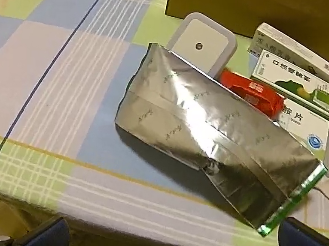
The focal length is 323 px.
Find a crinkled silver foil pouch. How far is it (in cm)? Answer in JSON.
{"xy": [210, 135], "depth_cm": 27.1}
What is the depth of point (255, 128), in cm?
27.7
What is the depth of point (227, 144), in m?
0.269
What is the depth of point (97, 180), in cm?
28.3
